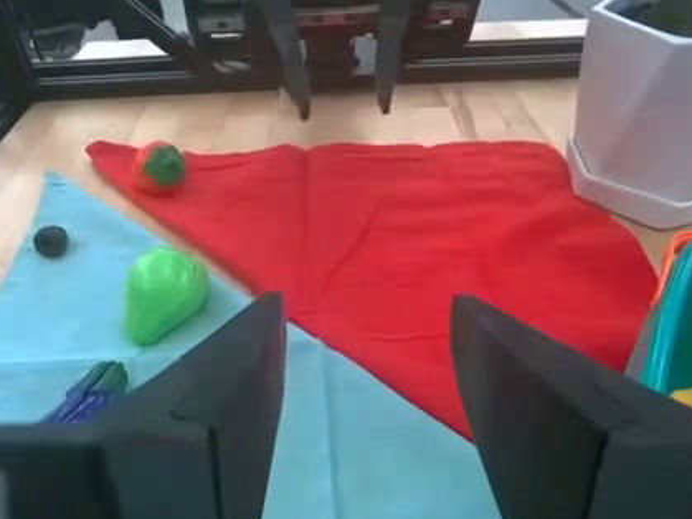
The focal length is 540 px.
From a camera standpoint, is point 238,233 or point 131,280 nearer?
point 131,280

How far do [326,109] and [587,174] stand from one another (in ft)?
0.887

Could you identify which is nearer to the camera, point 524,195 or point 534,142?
point 524,195

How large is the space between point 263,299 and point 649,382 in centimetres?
15.1

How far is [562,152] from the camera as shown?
496mm

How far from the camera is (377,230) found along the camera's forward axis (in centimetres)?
41.0

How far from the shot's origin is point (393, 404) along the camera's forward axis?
29.7 centimetres

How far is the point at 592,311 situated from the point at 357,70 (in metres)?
0.380

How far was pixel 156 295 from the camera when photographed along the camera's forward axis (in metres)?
0.319

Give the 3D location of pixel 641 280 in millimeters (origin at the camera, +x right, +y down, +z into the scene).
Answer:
(196, 13, 366)

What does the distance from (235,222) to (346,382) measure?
17.2cm

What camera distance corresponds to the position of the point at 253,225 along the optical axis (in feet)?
1.358

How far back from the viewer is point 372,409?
11.61 inches

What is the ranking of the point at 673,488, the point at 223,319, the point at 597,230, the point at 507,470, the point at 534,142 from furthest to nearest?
the point at 534,142 → the point at 597,230 → the point at 223,319 → the point at 507,470 → the point at 673,488

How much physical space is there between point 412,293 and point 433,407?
8.8cm

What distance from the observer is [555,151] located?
49.3 cm

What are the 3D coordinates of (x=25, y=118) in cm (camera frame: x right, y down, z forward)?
(-36.1, -15.9, 57.7)

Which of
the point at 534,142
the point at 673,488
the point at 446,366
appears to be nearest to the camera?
the point at 673,488

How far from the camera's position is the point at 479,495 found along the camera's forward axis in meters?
0.260

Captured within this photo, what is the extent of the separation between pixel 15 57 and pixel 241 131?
0.282m

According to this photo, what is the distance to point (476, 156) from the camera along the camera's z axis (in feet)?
1.600

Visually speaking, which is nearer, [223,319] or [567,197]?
[223,319]

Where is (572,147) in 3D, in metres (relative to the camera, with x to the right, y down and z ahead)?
(0.190, -0.094, 0.458)
